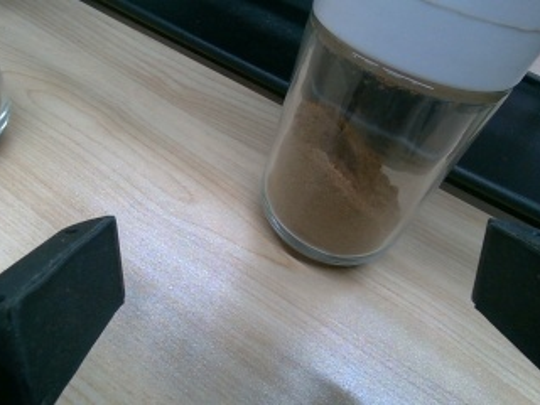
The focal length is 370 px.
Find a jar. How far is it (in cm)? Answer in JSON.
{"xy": [410, 68], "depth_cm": 8.2}
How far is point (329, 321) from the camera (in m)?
0.130
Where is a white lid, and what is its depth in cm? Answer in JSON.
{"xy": [466, 44], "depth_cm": 7.6}
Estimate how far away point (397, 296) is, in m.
0.144
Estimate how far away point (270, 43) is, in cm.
25.1
